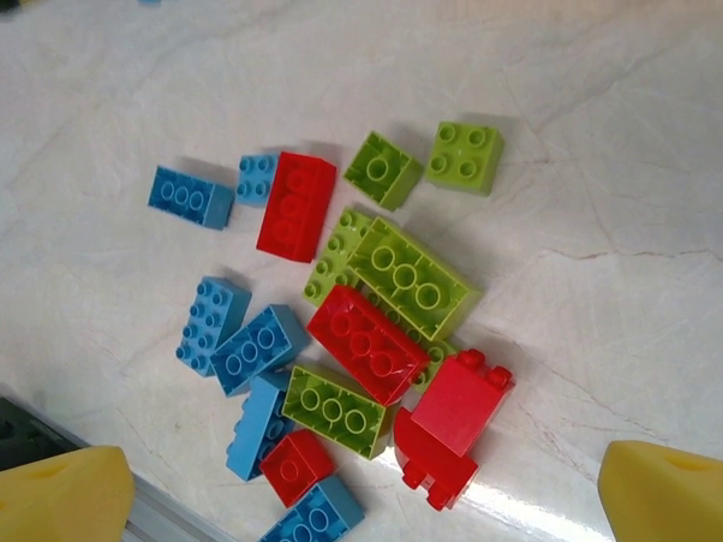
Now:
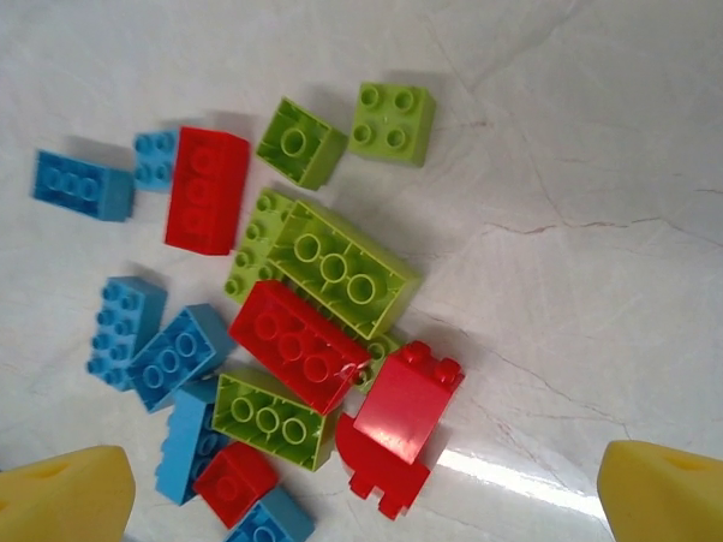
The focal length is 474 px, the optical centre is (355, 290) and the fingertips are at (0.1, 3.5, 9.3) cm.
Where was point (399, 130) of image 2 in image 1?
[471, 162]
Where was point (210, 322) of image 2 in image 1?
[288, 321]
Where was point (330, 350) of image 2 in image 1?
[396, 348]
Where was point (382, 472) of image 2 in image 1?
[433, 463]
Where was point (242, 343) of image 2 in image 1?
[317, 337]
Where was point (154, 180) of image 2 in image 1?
[253, 195]
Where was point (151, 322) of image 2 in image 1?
[235, 319]
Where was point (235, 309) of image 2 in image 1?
[312, 310]
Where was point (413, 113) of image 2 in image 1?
[484, 148]
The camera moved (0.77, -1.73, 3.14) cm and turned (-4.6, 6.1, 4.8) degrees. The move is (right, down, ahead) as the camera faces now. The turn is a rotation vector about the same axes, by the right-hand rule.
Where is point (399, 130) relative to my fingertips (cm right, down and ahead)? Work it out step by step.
Match in image 1: (471, 162)
Lens distortion: small
With the camera's turn undone = (471, 162) rotated by (4.6, -6.1, -4.8) degrees = (408, 116)
Disparity in y = 116 − 130 = -14 px
Pixels from centre = 116 − 290 = -174 px
Depth = (focal length × move down − pixels from centre × move ahead) / disparity = (474 × (-1.73) − (-174) × 3.14) / (-14) = (-820.02 − (-546.36)) / (-14) = -273.66 / (-14) = 19.5 cm
Right of the camera = (x − centre x) × depth / focal length = (399 − 355) × 19.5 / 474 = 1.8 cm
Down from the camera = (y − centre y) × depth / focal length = (130 − 290) × 19.5 / 474 = -6.6 cm
Offset = (right, down, depth) − fingertips = (1.8, -6.6, 19.5) − (0.1, 3.5, 9.3) = (1.7, -10.1, 10.2) cm
Between the fingers? no
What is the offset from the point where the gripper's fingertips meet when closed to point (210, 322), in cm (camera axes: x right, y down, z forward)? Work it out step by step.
Match in image 1: (288, 321)
Lens distortion: small
With the camera's turn undone = (288, 321) rotated by (4.6, -6.1, -4.8) degrees = (237, 291)
Disparity in y = 291 − 322 = -31 px
Pixels from centre = 291 − 290 = 1 px
Depth = (focal length × move down − pixels from centre × move ahead) / disparity = (474 × (-1.73) − 1 × 3.14) / (-31) = (-820.02 − 3.14) / (-31) = -823.16 / (-31) = 26.6 cm
Right of the camera = (x − centre x) × depth / focal length = (210 − 355) × 26.6 / 474 = -8.1 cm
Down from the camera = (y − centre y) × depth / focal length = (322 − 290) × 26.6 / 474 = 1.8 cm
Offset = (right, down, depth) − fingertips = (-8.1, 1.8, 26.6) − (0.1, 3.5, 9.3) = (-8.2, -1.7, 17.3) cm
Between the fingers? no
